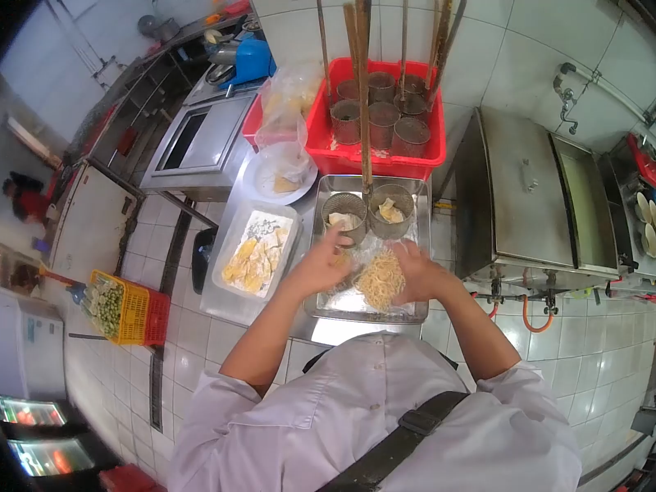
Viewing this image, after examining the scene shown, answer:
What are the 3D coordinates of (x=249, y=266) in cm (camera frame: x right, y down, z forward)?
(-20.1, 5.1, 62.2)

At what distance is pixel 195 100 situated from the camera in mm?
980

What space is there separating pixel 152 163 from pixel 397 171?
3.326 feet

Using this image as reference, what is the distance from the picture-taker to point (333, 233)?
0.46 meters

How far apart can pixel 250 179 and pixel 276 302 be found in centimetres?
44.6

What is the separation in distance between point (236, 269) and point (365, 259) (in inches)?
12.85

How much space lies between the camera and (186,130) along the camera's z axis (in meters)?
0.93

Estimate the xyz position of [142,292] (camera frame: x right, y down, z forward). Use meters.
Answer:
(-1.264, 0.311, 1.354)

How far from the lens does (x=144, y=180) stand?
861mm

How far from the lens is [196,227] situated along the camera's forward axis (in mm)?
1695

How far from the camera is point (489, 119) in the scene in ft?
2.22

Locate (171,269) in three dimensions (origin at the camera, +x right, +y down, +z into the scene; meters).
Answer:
(-1.229, 0.186, 1.706)

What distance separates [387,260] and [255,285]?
334 millimetres

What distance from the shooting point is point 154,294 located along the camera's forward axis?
4.808 ft

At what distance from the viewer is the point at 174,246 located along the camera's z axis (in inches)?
69.38

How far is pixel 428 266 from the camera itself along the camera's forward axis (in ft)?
1.35
